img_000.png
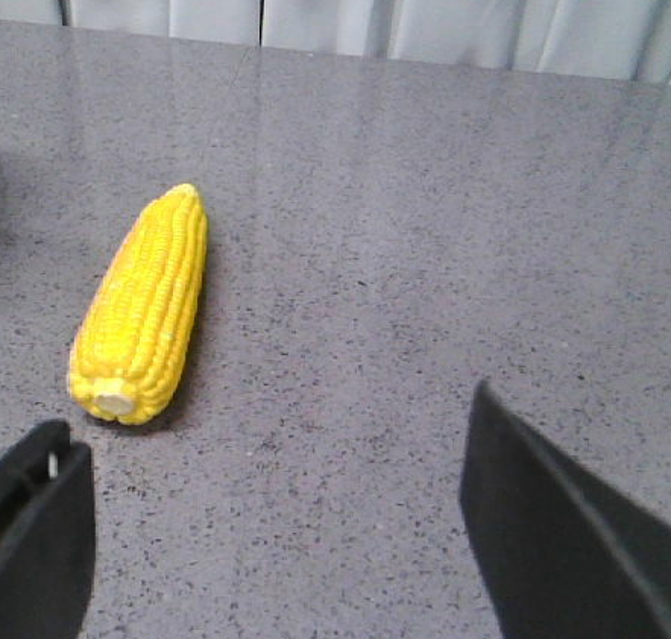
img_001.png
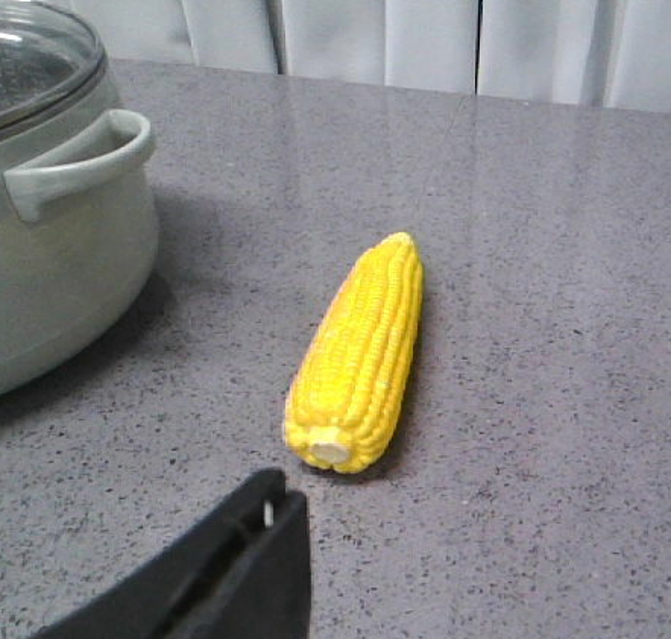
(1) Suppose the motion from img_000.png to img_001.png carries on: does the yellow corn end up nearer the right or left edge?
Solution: right
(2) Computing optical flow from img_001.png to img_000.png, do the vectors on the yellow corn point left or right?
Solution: left
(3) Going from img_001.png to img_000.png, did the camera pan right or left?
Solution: right
